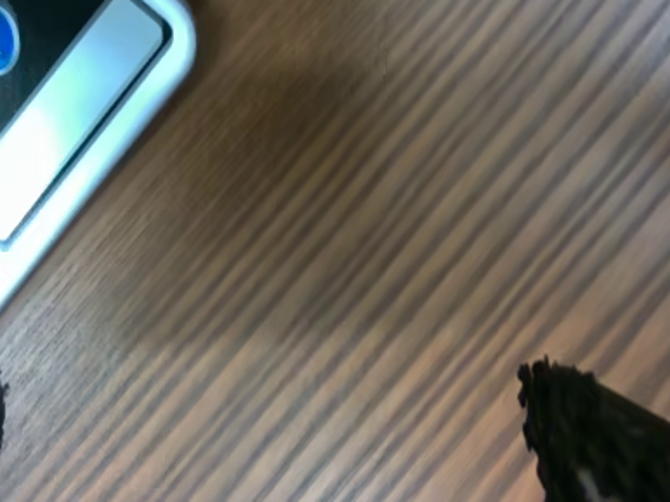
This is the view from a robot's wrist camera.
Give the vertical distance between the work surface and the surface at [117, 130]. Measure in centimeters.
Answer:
1.5 centimeters
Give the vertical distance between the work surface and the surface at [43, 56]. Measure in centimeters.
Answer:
1.8 centimeters
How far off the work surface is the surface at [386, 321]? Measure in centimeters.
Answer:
0.0 centimeters
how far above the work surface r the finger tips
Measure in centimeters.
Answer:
6.5 centimeters
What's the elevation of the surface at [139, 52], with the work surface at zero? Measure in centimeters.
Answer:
1.7 centimeters
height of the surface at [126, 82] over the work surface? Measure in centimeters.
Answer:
1.6 centimeters
